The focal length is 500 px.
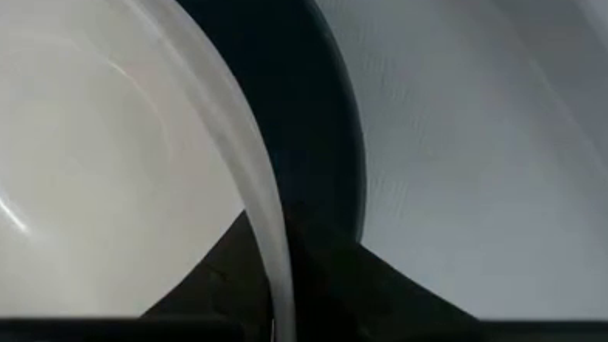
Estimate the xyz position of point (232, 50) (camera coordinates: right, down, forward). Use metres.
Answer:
(-0.020, -0.033, 0.134)

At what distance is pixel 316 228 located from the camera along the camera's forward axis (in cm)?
9.1

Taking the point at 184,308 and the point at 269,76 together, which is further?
the point at 269,76

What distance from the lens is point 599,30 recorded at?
128 mm

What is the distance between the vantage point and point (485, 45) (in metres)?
0.144

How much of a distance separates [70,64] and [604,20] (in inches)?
4.98

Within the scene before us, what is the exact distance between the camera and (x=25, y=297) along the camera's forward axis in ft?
0.425

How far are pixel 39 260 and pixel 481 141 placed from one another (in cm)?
12.9

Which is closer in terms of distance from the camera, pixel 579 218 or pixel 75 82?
pixel 75 82

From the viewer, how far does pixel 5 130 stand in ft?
0.384

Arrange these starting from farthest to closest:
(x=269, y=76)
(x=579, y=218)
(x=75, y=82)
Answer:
(x=579, y=218) → (x=269, y=76) → (x=75, y=82)

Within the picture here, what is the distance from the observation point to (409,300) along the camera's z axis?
66 millimetres

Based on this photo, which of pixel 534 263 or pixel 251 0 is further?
pixel 534 263

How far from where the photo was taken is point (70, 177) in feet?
0.397

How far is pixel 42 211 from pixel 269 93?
0.068 metres

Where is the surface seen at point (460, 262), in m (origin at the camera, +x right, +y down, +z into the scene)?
(0.048, 0.028, 0.167)

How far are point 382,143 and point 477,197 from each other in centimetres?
3.2

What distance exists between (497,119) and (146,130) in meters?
0.099

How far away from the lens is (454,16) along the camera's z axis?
142 mm

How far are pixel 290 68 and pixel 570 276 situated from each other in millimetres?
106

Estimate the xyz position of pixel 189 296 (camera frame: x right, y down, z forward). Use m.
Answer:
(-0.015, 0.016, 0.064)

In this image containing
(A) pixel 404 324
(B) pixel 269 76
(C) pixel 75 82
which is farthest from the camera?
(B) pixel 269 76

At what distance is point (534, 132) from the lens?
0.495ft
